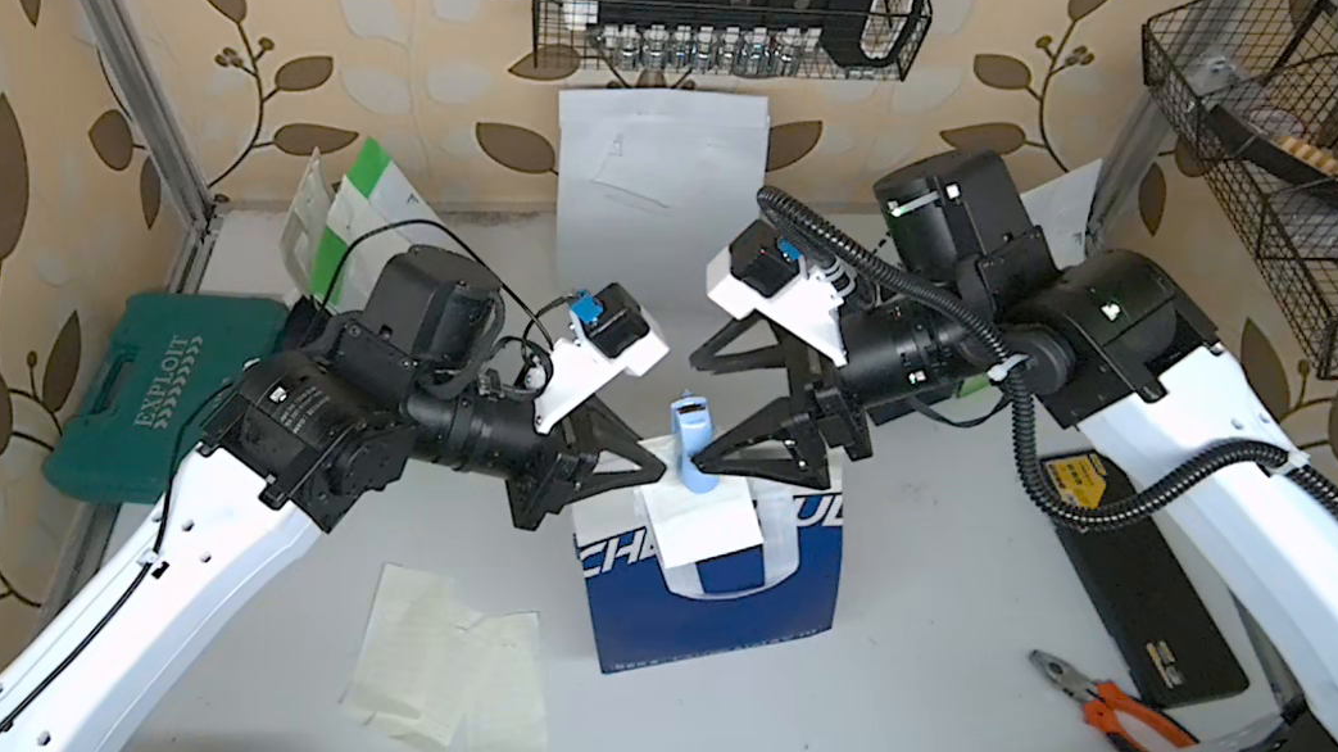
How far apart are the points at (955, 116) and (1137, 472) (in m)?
0.77
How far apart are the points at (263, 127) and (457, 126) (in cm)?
24.5
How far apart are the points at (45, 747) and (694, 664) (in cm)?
49.9
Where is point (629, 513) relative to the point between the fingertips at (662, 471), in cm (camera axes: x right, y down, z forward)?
-2.1, 3.1, 1.6
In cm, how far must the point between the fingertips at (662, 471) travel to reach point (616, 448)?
5.7
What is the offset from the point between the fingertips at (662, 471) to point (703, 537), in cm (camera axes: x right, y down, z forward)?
3.0, 5.0, 2.7
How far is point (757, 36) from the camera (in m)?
0.87
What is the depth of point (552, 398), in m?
0.56
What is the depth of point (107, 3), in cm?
101.7
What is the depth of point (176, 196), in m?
1.23
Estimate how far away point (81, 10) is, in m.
1.02
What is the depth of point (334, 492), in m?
0.47
